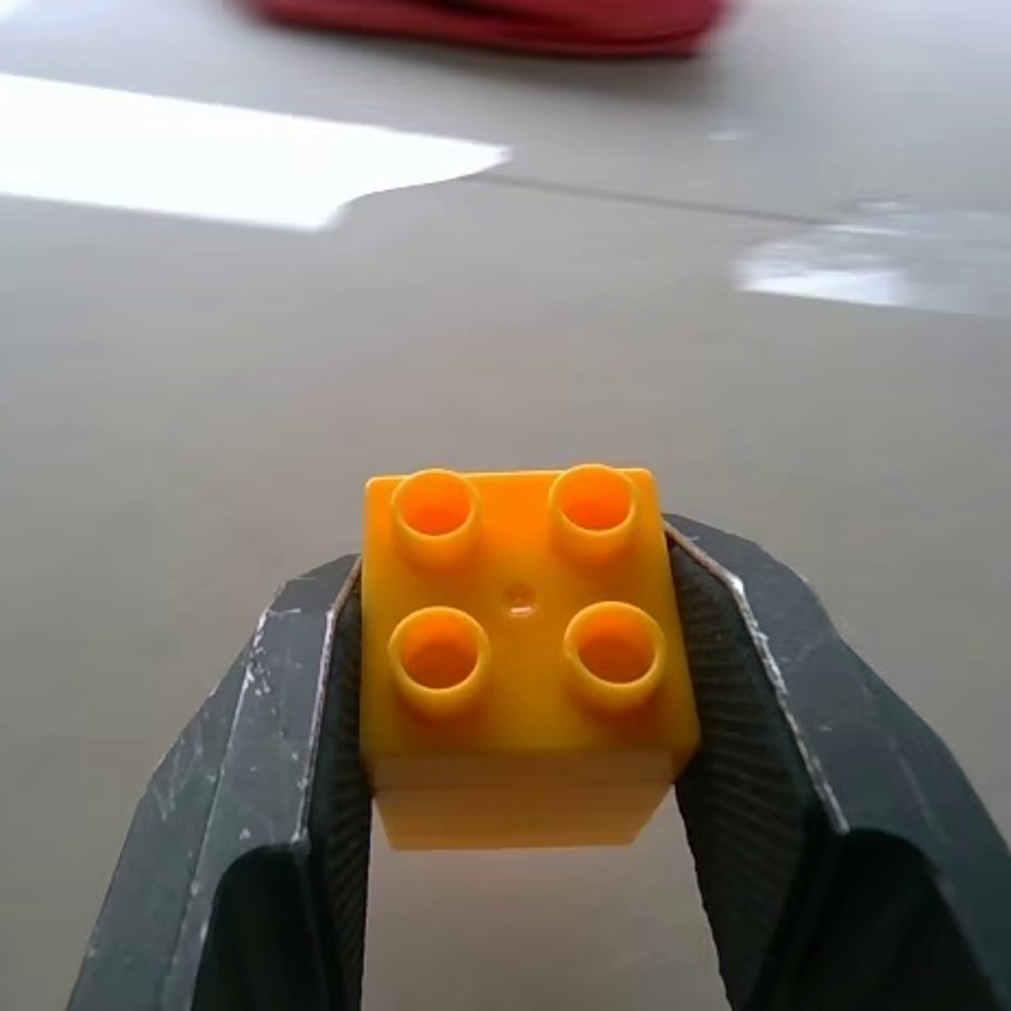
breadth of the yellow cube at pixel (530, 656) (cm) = 3.1
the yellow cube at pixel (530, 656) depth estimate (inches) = 3.2
